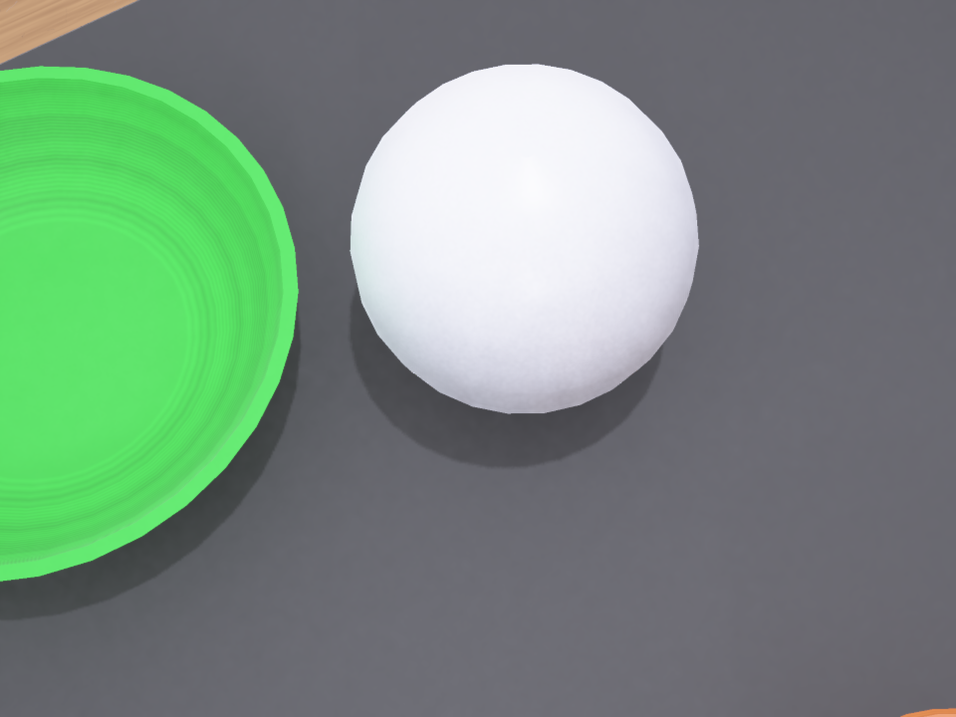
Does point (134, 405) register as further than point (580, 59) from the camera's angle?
No

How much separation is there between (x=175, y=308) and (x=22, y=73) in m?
0.061

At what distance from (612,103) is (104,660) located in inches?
5.80

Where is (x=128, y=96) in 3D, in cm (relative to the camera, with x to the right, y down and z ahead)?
(-7.6, -5.7, 29.4)

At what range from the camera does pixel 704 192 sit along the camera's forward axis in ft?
1.014

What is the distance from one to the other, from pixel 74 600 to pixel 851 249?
0.183 m

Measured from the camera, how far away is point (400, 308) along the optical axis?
0.246m

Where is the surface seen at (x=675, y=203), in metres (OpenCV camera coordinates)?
(0.036, -0.028, 0.247)

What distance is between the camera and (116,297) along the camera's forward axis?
297mm

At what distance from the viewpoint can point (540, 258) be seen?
23.3cm

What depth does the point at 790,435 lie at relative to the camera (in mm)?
286

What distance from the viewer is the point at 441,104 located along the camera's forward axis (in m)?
0.248

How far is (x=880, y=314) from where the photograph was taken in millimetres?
296

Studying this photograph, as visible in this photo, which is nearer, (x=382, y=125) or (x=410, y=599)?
(x=410, y=599)

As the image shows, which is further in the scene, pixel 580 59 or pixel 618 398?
pixel 580 59

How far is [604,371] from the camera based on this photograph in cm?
25.0
